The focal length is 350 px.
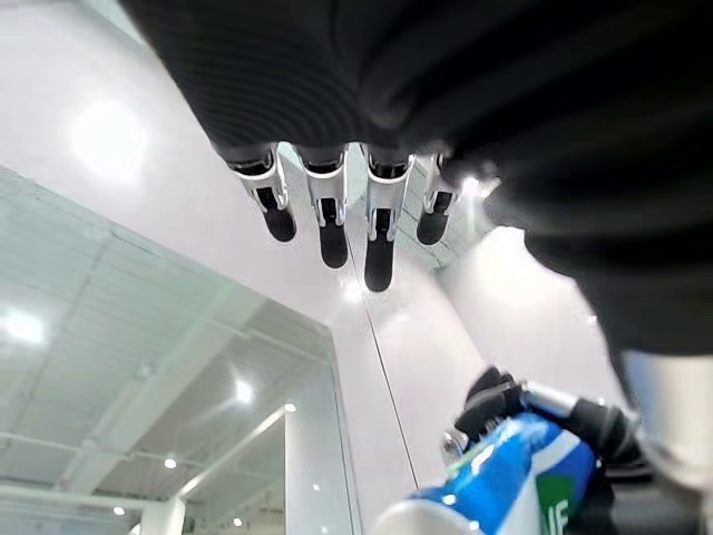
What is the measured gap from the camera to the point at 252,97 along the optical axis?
63 millimetres

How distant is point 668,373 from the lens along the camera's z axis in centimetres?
13.9

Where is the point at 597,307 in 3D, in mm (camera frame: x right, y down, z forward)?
(78, 7, 117)

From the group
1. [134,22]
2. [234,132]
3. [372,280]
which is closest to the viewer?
[134,22]

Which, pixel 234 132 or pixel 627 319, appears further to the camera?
pixel 627 319

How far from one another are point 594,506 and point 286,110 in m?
0.35

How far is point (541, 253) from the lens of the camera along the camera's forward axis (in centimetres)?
11.1

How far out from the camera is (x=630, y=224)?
79mm

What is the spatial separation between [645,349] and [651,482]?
0.670 ft

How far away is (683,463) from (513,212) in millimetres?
203

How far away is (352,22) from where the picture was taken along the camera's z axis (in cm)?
4.7

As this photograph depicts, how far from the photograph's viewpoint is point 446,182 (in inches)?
6.23

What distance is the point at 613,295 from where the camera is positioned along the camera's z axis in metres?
0.11

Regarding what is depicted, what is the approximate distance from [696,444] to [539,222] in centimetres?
17.8

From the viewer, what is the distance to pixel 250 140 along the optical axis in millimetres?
76

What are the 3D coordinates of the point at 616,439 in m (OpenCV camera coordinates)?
(0.220, 0.134, 0.303)

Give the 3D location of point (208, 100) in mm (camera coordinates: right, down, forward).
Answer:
(-28, -34, 63)

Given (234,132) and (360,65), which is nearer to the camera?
(360,65)

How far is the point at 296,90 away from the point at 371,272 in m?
0.14

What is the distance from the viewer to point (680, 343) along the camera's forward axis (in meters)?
0.12

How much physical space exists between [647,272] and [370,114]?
8.4 cm

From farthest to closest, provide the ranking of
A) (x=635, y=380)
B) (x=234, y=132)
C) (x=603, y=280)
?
(x=635, y=380) → (x=603, y=280) → (x=234, y=132)
